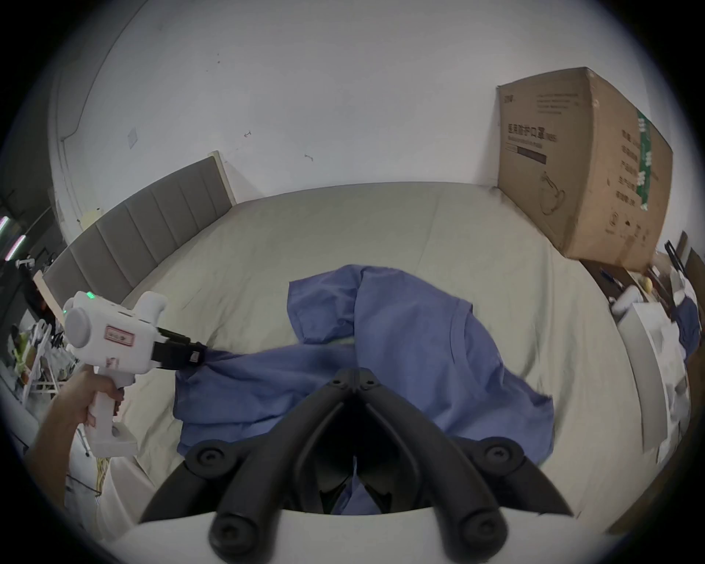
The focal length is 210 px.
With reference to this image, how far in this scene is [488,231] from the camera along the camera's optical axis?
0.459 meters

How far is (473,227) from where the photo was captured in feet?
1.588

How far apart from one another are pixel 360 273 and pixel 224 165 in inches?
49.97

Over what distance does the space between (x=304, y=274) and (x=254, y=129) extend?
1009 millimetres

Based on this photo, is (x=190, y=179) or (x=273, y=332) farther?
(x=190, y=179)

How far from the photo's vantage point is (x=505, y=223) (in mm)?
489

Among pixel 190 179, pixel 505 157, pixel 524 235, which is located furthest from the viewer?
pixel 190 179

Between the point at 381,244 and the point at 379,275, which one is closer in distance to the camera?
the point at 379,275

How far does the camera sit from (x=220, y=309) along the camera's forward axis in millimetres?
378

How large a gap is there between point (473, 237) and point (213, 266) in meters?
0.711

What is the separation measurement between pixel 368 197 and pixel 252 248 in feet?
1.486

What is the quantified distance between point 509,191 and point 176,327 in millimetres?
1199

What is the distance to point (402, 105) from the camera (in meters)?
0.677

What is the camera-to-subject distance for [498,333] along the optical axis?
0.820 ft

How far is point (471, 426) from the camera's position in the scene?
0.496ft

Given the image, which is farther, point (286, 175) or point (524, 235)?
point (286, 175)

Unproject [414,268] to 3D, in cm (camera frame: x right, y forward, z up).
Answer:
(11.9, 38.6, 2.6)

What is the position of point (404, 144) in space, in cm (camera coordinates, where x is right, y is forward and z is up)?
(23.5, 79.8, 62.3)

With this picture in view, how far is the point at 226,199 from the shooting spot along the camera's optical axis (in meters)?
1.084

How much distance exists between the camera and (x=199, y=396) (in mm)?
224

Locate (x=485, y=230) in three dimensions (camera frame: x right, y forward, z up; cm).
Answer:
(35.0, 46.7, 13.6)

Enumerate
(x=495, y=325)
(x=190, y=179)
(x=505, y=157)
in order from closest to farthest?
(x=495, y=325)
(x=505, y=157)
(x=190, y=179)

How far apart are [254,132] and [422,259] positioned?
1115 millimetres
